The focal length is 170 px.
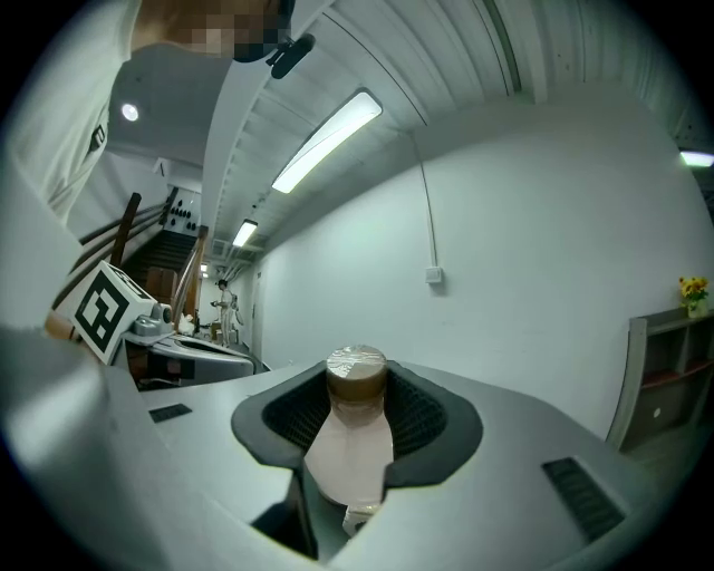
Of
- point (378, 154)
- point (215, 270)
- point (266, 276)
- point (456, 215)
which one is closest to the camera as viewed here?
point (456, 215)

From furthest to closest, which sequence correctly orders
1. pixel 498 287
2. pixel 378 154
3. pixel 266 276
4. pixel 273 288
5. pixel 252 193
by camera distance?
1. pixel 266 276
2. pixel 273 288
3. pixel 252 193
4. pixel 378 154
5. pixel 498 287

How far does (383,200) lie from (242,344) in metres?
5.371

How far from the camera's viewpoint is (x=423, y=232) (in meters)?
1.013

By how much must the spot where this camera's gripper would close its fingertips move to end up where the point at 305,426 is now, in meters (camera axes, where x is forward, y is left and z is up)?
(-0.038, 0.019, -0.019)

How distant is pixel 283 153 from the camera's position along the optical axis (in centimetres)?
145.2

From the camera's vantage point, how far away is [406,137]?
1.178 m

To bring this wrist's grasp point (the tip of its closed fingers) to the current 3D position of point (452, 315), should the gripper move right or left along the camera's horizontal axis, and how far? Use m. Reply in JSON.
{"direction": "right", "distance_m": 0.519}

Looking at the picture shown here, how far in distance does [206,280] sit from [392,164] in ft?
18.005

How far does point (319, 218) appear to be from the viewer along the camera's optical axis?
199.0cm

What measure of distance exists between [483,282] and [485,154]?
0.805 meters

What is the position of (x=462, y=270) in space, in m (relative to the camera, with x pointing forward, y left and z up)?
(0.826, -0.566, 0.070)

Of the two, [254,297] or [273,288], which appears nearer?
[273,288]

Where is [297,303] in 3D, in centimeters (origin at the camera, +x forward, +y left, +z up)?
(210.9, 78.1, -26.5)

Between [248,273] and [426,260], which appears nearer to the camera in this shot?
[426,260]

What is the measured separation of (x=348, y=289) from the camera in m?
1.443

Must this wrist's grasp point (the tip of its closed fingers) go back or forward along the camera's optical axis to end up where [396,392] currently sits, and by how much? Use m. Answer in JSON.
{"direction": "back", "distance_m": 0.026}

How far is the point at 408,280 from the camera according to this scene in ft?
3.445

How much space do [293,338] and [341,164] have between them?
7.146 feet

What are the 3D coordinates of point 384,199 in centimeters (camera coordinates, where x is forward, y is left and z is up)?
(128.4, -21.7, 68.9)

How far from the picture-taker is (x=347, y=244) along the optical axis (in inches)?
60.40

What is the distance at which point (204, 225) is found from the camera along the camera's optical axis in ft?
8.133

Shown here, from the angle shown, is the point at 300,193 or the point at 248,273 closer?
the point at 300,193

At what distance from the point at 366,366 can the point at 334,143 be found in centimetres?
138.7

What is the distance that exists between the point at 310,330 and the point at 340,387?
6.062ft

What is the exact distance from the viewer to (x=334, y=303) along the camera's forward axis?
5.132 ft

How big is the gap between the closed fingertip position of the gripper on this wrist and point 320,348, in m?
1.672
